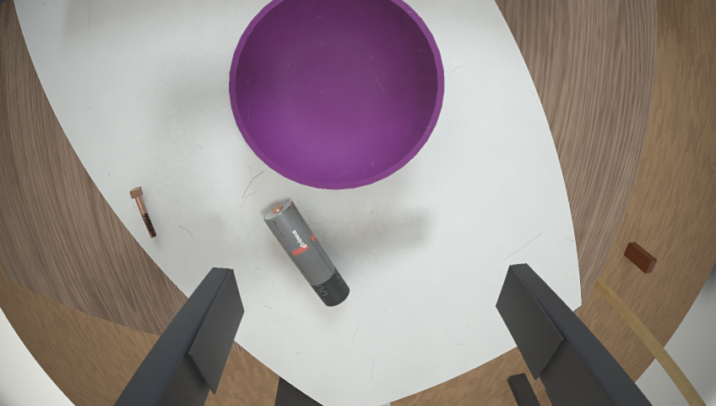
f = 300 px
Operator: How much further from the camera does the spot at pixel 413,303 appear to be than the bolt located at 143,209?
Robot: 4.0 centimeters
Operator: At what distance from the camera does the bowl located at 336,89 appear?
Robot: 13.3 centimeters
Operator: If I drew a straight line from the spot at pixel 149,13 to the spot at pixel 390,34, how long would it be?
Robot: 13.3 centimeters
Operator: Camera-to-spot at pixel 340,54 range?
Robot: 12.6 centimeters
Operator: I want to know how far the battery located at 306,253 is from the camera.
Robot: 15.2 centimeters
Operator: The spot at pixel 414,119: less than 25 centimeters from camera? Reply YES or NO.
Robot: YES
